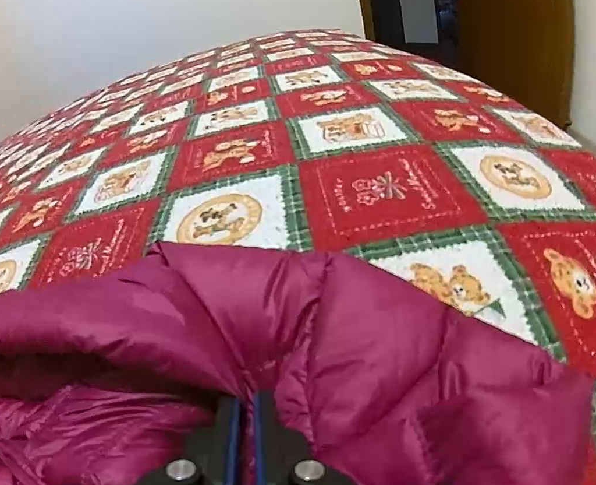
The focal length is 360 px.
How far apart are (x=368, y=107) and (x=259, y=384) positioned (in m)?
0.281

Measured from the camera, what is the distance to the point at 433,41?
11.172 feet

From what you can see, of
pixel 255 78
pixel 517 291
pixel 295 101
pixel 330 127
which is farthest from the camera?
pixel 255 78

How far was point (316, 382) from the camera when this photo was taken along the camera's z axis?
102mm

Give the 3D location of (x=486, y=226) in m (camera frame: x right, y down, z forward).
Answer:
(0.100, -0.012, 0.170)

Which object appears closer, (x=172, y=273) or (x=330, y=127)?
(x=172, y=273)

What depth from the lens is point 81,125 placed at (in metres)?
0.532

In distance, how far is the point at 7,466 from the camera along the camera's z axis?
0.251 feet

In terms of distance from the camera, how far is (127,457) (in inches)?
3.32

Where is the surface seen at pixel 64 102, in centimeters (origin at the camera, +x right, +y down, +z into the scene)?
(-127.5, -87.8, 161.8)

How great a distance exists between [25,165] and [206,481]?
24.27 inches

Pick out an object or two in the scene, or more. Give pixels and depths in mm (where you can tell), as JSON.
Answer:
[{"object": "jacket", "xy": [375, 356], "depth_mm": 101}, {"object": "wooden door", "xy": [514, 0]}]

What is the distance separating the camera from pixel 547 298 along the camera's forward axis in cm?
13.1

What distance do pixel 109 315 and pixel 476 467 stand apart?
0.122 m

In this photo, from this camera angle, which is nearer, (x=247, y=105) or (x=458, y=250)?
(x=458, y=250)

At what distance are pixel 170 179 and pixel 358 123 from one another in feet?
0.520

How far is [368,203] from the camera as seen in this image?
0.648 ft

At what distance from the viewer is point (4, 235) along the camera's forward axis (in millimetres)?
260
